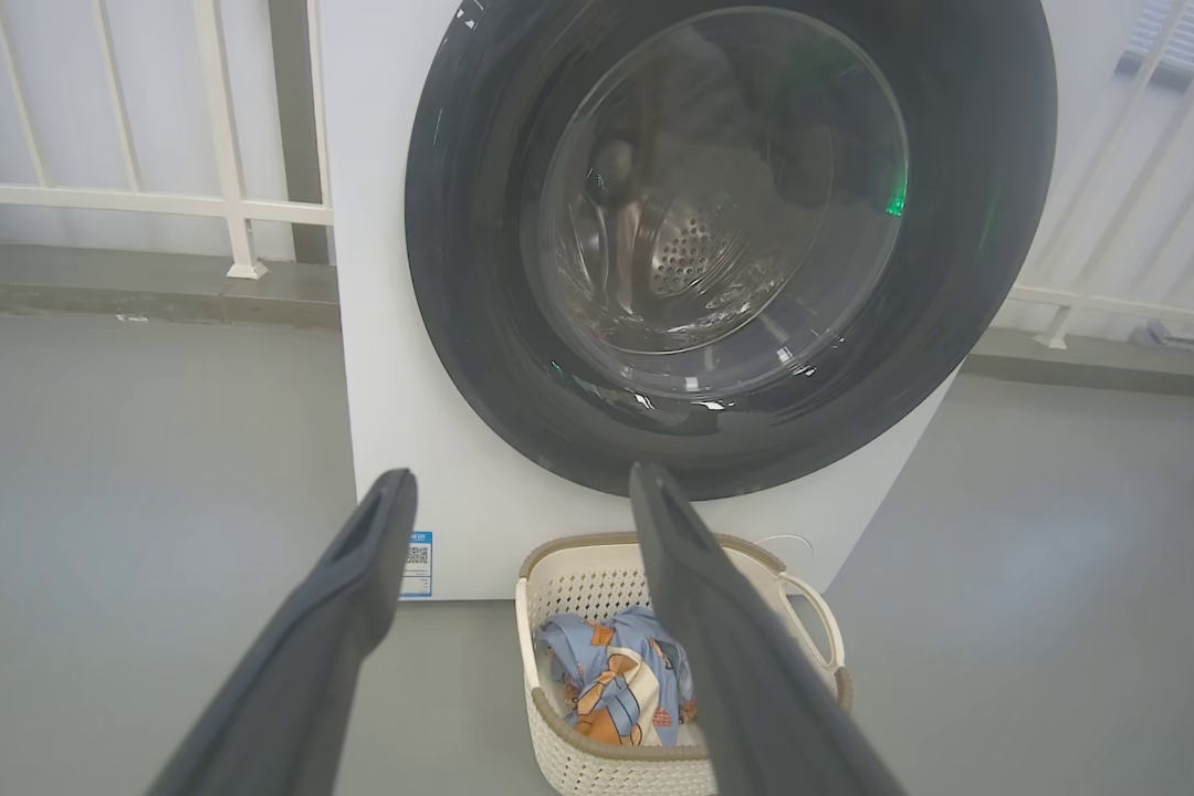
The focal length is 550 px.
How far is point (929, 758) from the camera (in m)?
0.532
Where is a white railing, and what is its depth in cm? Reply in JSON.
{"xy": [231, 206], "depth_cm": 107.6}
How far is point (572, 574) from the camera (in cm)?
57.5
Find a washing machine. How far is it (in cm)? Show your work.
Position in the image: (688, 200)
Endpoints: (341, 299), (1003, 299)
Apparent size = 1003 - 341 = 662 px
Actual size ≈ 51.9 cm
Distance = focal length · actual size / apparent size = 550 · 51.9 / 662 = 43.1 cm
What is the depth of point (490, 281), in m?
0.406
